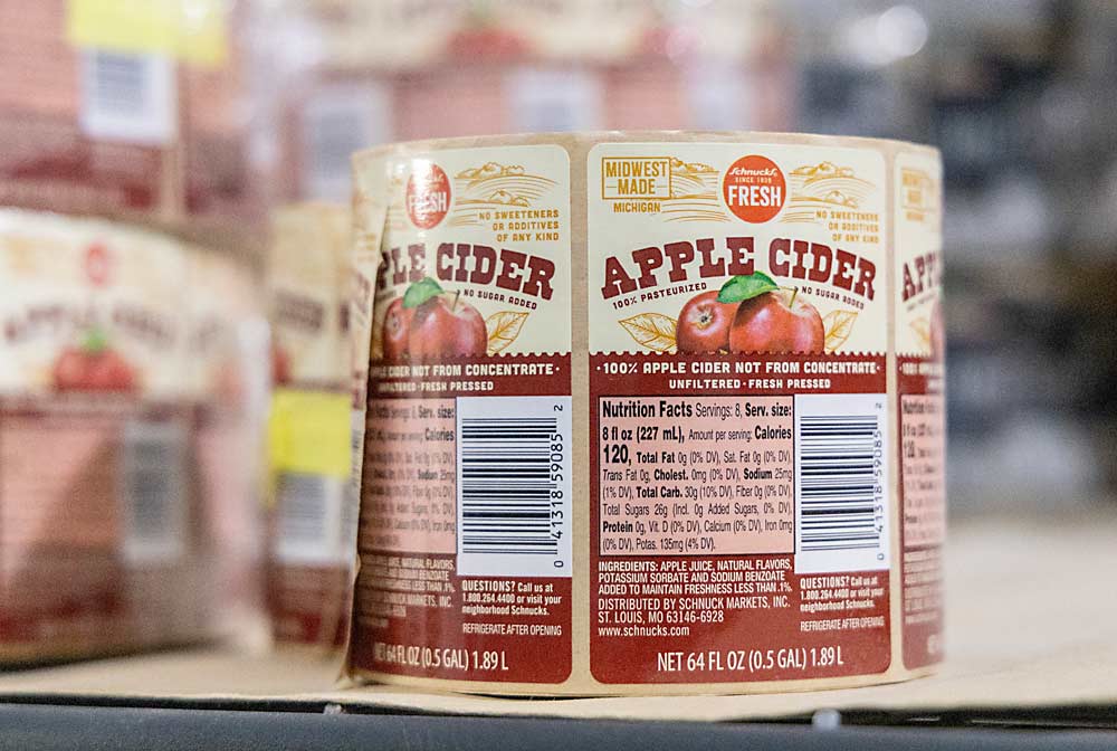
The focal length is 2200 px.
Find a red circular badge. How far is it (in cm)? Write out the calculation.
Pixel: (754, 189)
Opposite edges: (745, 157), (763, 221)
Span in pixels = √((763 − 745)² + (221 − 157)²) = 66 px
Physical span ≈ 1.4 cm
Distance = focal length × physical span ÷ span in pixels = 2200 × 1.4 ÷ 66 = 46.7 cm
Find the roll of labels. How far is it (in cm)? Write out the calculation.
Pixel: (647, 414)
Opposite edges: (356, 436), (942, 391)
Span in pixels = √((942 − 356)² + (436 − 391)²) = 588 px
Physical span ≈ 12.1 cm
Distance = focal length × physical span ÷ span in pixels = 2200 × 12.1 ÷ 588 = 45.3 cm
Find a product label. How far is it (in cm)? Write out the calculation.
Pixel: (738, 411)
Opposite edges: (734, 143), (738, 680)
Span in pixels = √((738 − 734)² + (680 − 143)²) = 537 px
Physical span ≈ 10.9 cm
Distance = focal length × physical span ÷ span in pixels = 2200 × 10.9 ÷ 537 = 44.7 cm
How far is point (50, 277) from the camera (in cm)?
53.7
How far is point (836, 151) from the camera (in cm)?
45.9
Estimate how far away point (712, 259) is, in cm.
45.1
